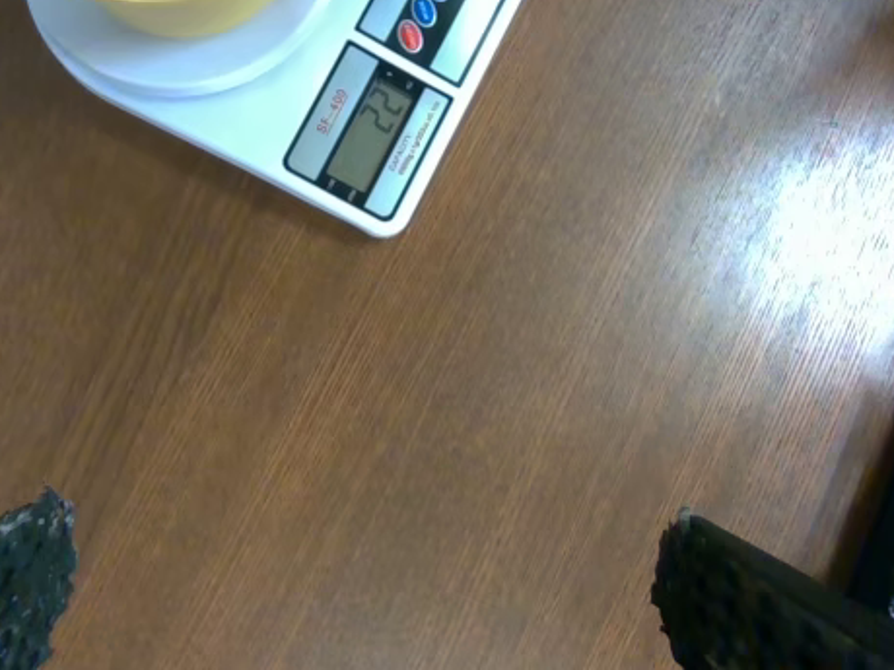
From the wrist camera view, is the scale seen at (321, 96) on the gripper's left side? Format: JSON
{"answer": true}
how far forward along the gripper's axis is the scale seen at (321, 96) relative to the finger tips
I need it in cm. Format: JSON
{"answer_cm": 23.2}
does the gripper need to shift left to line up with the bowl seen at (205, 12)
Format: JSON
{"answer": true}
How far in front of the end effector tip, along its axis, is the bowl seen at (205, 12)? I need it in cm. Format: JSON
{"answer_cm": 19.7}
